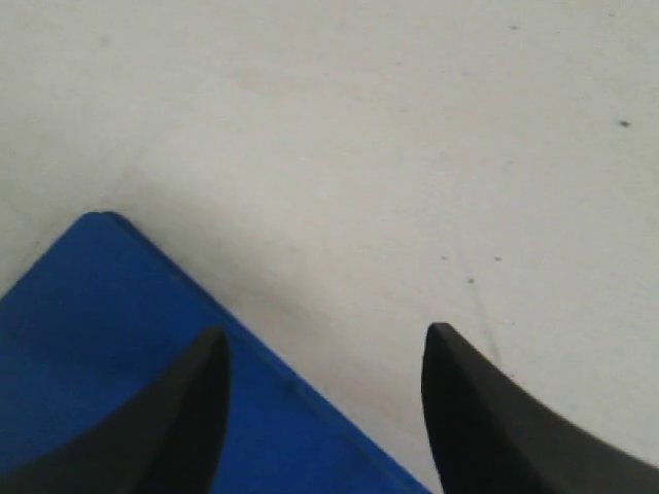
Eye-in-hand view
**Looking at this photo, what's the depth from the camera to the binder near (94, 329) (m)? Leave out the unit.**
0.136

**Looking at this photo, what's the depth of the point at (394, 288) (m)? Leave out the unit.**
0.142

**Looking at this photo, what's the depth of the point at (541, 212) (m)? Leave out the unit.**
0.145

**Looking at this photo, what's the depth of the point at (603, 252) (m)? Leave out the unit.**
0.143

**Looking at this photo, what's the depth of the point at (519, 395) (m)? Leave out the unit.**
0.085

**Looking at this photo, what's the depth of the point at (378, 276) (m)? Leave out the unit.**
0.143

